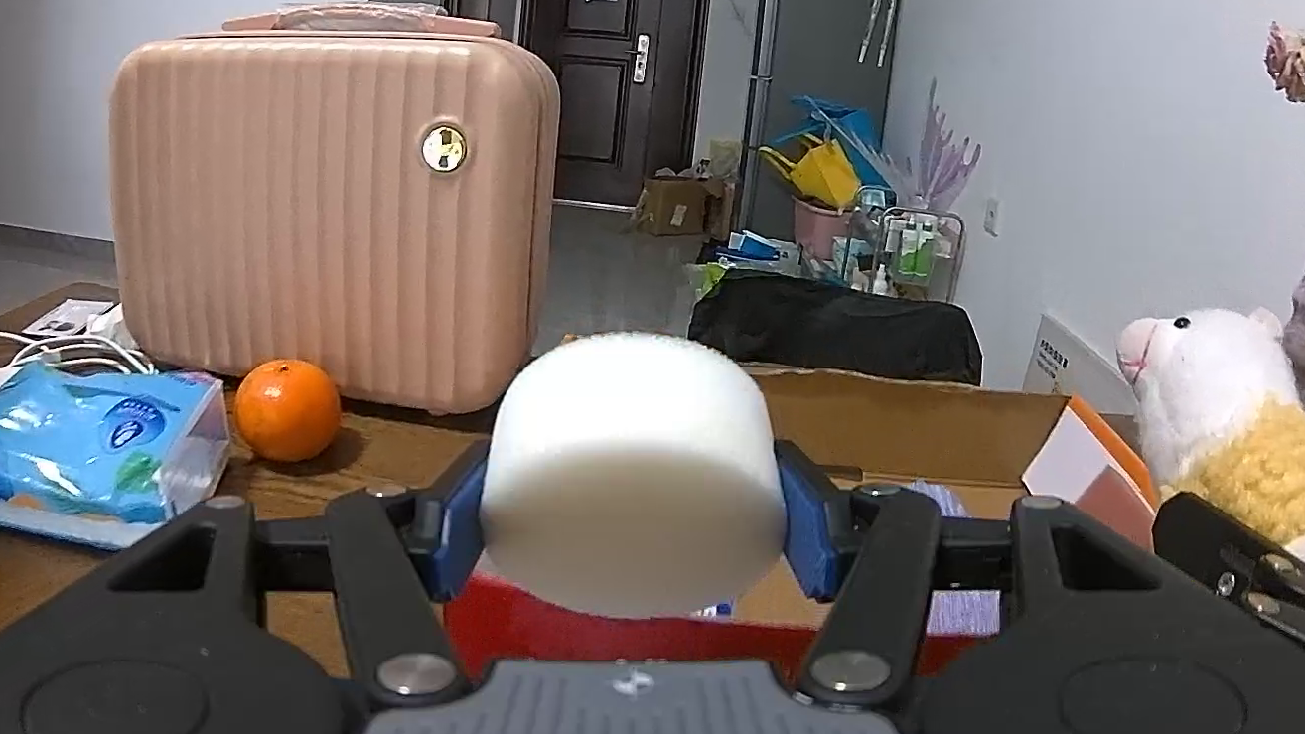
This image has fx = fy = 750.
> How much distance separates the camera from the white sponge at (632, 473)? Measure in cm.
11.9 cm.
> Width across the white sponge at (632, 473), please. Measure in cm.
5.0 cm.
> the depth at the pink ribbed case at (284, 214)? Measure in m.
0.417 m.
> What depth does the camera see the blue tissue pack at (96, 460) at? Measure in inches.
10.7 in.
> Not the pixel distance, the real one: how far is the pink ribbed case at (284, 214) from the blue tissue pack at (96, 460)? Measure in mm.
194 mm.
